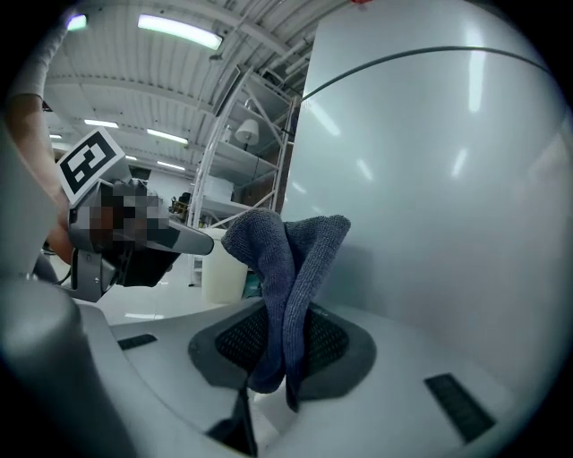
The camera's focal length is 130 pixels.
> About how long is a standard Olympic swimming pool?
An Olympic swimming pool is about 50 metres long.
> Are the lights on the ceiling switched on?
Yes, they are on.
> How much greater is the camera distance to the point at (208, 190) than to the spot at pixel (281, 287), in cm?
approx. 103.1 centimetres
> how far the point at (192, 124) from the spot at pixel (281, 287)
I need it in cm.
approx. 439.5 centimetres
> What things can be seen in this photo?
A blue-grey knitted fabric item, a black-and-white marker on a device, a person's arm, tall metal shelving, a large pale panel and ceiling lights are in view.
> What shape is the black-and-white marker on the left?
The black-and-white marker is square.
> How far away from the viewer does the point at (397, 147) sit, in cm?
approx. 8.3 centimetres
